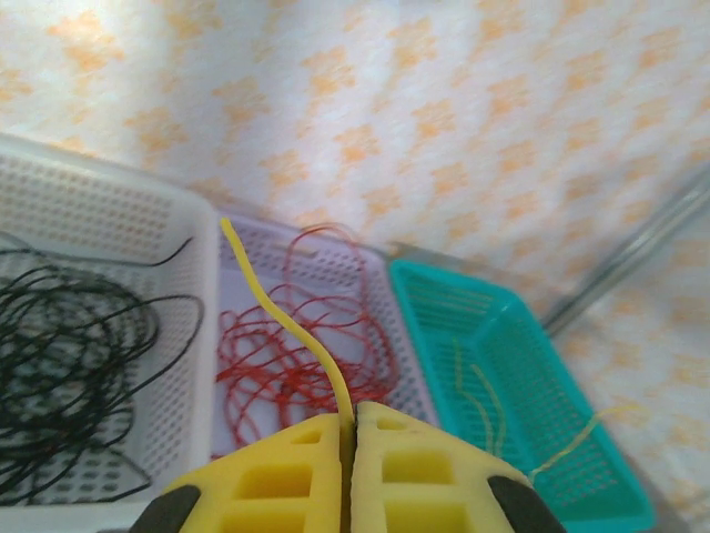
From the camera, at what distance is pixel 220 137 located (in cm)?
47.8

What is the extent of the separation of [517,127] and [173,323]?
0.470 metres

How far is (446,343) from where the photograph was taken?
0.689m

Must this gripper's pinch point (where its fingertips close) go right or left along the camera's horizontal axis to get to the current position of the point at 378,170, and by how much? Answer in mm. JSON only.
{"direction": "right", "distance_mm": 36}

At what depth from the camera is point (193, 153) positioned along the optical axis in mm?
485

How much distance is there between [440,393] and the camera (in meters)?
0.454

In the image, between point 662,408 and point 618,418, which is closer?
point 662,408

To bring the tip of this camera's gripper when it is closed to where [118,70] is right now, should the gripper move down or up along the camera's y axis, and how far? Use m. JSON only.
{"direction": "up", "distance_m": 0.221}

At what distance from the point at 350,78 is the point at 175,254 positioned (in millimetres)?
281

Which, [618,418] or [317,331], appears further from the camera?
[618,418]

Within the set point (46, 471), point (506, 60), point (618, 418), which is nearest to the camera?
point (46, 471)

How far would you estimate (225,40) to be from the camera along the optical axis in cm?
41.2

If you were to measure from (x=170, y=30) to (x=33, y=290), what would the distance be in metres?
0.279

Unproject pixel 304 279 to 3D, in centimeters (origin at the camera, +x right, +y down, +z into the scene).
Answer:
(-6.4, 1.7, 62.3)

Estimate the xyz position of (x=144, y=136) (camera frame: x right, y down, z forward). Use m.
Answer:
(-0.217, -0.139, 0.459)

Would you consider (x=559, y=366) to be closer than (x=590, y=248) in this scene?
Yes

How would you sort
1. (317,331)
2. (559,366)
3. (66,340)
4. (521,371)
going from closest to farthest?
(66,340)
(317,331)
(559,366)
(521,371)

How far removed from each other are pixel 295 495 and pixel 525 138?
588mm

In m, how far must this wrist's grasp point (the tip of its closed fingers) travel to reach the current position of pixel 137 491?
0.329

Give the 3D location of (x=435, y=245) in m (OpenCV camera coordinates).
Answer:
(0.132, -0.033, 0.674)

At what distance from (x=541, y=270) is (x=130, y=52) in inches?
27.38

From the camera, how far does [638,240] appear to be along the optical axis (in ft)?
2.477

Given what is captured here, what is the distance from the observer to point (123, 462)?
35.9 centimetres

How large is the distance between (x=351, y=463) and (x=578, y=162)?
661 millimetres

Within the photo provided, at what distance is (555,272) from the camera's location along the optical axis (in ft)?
2.591

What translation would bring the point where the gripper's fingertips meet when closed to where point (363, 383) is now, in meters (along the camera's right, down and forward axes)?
(0.016, 0.108, 0.442)

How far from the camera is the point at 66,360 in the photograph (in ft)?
1.283
